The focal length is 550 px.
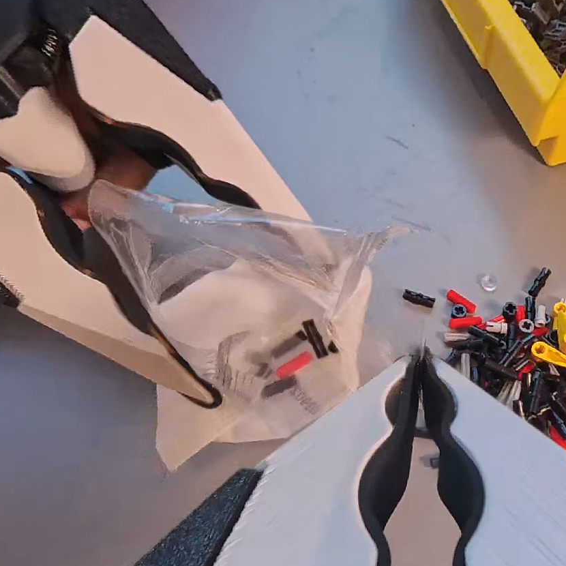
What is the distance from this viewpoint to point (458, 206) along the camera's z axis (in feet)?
0.991

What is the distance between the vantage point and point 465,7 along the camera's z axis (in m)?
0.326

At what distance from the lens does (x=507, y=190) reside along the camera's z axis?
0.303m

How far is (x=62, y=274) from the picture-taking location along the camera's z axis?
0.203 metres

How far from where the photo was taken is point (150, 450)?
254 mm

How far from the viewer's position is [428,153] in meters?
0.327

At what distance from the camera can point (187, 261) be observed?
0.643 ft

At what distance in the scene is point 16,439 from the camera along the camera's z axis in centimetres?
26.9

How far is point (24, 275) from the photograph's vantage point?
0.202 m
